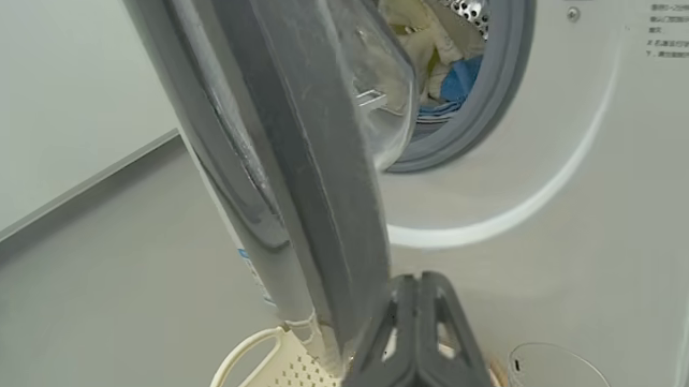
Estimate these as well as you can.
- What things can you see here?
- Washing machine, open door, clothes, basket with holes, gripper
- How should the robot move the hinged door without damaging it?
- Grip its edge and swing it gently
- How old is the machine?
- I can't tell its age from a photo.
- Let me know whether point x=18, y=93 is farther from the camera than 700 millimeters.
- Yes.
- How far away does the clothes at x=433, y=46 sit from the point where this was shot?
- 583 millimeters.
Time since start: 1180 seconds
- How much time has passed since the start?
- 1180 seconds have passed since the start.
